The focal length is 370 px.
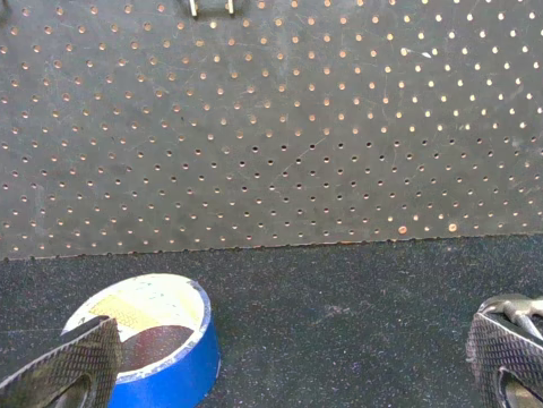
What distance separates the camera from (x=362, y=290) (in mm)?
314

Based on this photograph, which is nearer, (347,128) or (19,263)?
(347,128)

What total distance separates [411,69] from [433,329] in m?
0.205

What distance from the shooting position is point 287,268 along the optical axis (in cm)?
34.7

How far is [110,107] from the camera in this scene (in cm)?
32.6

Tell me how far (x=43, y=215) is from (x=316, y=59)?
0.297m

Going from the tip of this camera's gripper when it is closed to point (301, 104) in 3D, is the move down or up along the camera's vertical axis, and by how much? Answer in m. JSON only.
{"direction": "up", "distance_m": 0.114}

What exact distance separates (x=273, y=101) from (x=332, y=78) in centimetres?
5.2

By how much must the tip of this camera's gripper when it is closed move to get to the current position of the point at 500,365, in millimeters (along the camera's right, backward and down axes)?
(45, 19, 5)

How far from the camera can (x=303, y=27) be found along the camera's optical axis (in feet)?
0.934

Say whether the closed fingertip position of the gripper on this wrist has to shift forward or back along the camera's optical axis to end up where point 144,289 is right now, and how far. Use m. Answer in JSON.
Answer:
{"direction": "forward", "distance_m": 0.182}

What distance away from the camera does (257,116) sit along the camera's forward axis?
31.7 cm

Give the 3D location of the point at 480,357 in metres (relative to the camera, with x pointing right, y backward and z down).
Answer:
(0.053, -0.089, 0.039)

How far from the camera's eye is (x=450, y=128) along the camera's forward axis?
0.311 metres

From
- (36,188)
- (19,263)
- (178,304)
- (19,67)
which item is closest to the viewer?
(178,304)

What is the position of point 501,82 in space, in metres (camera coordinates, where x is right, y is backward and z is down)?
(0.190, -0.293, -0.101)

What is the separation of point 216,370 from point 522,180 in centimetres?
31.1

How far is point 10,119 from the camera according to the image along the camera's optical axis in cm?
33.4

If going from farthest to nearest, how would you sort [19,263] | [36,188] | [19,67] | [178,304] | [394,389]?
1. [19,263]
2. [36,188]
3. [19,67]
4. [178,304]
5. [394,389]

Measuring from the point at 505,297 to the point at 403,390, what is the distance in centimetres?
12.3

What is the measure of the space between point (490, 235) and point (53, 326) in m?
0.404

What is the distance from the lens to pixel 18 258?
394 mm

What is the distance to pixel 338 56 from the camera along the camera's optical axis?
292 millimetres

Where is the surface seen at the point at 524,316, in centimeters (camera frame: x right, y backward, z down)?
(19.1, -26.5, 8.5)

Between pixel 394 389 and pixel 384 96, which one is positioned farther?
pixel 384 96

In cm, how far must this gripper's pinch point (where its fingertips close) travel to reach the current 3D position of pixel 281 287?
23.2

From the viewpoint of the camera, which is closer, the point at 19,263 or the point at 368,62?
the point at 368,62
